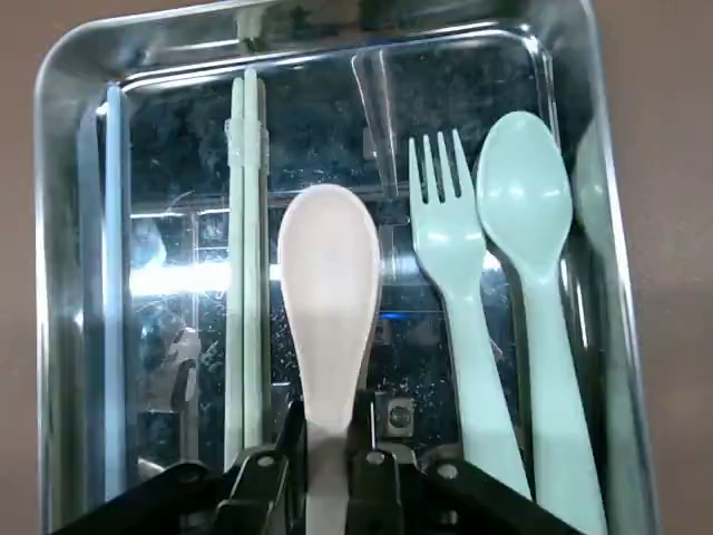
Measured point to point, the fork at pixel 448,234 and the chopsticks at pixel 243,280 are 7.9 cm apart.
Taking depth into account, the point at 625,498 and the cutlery tray at pixel 51,280 are 21.6 cm apart.
The depth at the chopsticks at pixel 243,280 is 16.7 cm.
As the crow flies, the point at 223,450 to the point at 347,498 is 6.3 cm.
The vector from the point at 430,103 to the point at 143,74 has a length of 12.1 cm.
